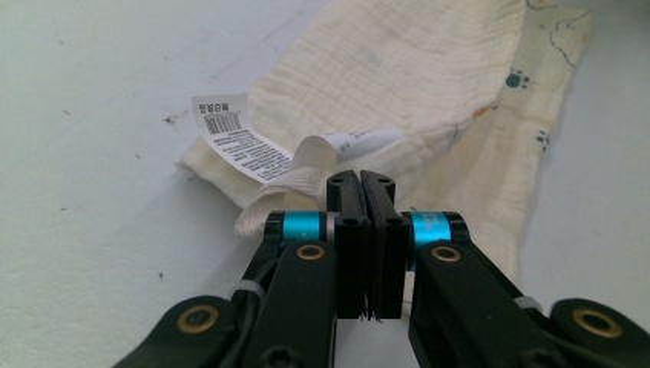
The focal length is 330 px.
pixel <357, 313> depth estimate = 3.3 inches
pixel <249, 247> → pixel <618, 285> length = 6.2 inches
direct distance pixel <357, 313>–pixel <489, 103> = 6.4 inches
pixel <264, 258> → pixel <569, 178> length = 6.8 inches
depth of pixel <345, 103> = 7.7 inches
